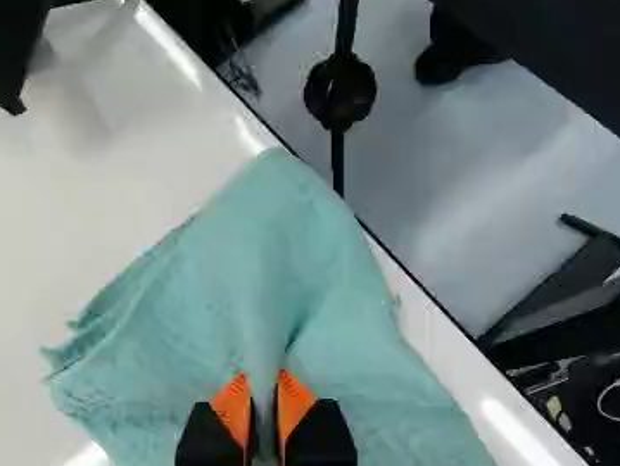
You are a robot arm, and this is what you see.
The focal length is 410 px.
(1) what is distance of the surface at column 486, row 182 to the camera
(Unit: inches) No need to be exact.
Solution: 45 inches
(2) For the surface at column 391, row 373 and the surface at column 54, row 192, whose distance to the camera is larger?
Solution: the surface at column 54, row 192
(3) Camera-to-surface at column 593, row 394 range (inches)? No need to be exact.
Solution: 30 inches
(4) From where this photo was taken, how far away is the surface at column 406, row 239 (inches)? No need to be exact.
Solution: 43 inches
(5) The surface at column 101, row 125 further away than the surface at column 161, row 365? (yes/no)
Solution: yes
(6) How far from the surface at column 593, row 394 is the surface at column 54, row 192 (inches)? No need to be exact.
Solution: 36 inches
(7) What is the true 3D distance from the surface at column 486, row 182 to the surface at column 406, row 239 (inches)? No need to be exact.
Solution: 10 inches
